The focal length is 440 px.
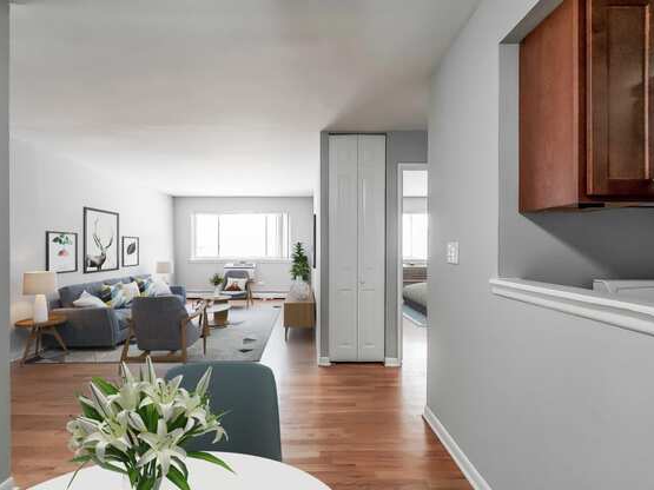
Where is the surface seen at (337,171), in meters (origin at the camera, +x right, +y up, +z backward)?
(0.11, 0.77, -4.57)

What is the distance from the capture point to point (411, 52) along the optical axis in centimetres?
278

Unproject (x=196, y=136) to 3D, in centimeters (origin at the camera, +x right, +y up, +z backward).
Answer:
(-145, 121, -477)

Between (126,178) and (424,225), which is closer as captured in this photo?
(126,178)

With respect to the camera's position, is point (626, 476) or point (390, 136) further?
point (390, 136)

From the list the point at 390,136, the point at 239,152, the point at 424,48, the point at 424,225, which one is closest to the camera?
the point at 424,48

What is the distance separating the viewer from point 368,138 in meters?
4.61

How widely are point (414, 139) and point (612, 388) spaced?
369cm

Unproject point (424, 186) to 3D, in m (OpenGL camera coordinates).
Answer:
(2.02, 1.21, -9.14)

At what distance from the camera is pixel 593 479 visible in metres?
1.34

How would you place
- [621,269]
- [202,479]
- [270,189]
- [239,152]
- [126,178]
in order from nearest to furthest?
[202,479], [621,269], [239,152], [126,178], [270,189]

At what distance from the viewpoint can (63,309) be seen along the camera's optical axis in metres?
5.14

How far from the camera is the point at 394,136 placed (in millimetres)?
4617

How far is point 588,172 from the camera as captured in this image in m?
1.63

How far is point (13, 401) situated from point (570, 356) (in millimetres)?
4006

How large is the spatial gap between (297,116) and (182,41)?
1.58 meters

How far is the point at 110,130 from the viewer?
447 centimetres

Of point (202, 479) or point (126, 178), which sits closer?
point (202, 479)

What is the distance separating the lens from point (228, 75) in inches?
121

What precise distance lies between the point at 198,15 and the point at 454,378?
2501mm

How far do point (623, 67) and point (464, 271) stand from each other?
119 cm

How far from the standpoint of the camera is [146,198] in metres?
8.75

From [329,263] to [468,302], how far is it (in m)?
2.31
